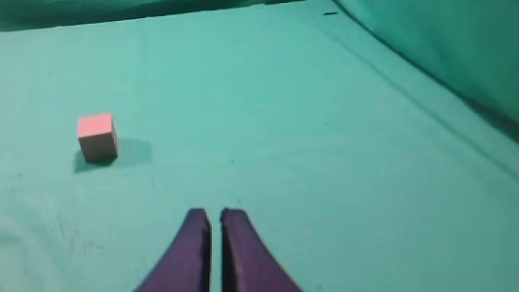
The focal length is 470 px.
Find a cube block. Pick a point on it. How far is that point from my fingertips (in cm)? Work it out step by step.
Where the fingertips would meet: at (212, 209), depth ≈ 12.1 cm
Cube block: at (98, 137), depth ≈ 38.7 cm
Forward = object depth − fingertip depth = 38.7 − 12.1 = 26.6 cm
Right of the fingertips ≈ -9.7 cm
Down from the fingertips ≈ -0.4 cm
Straight-line distance = √(forward² + right² + down²) = √(26.6² + (-9.7)² + (-0.4)²) = 28.3 cm
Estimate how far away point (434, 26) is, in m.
0.444
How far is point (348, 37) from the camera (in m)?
0.549
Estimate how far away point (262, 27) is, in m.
0.594
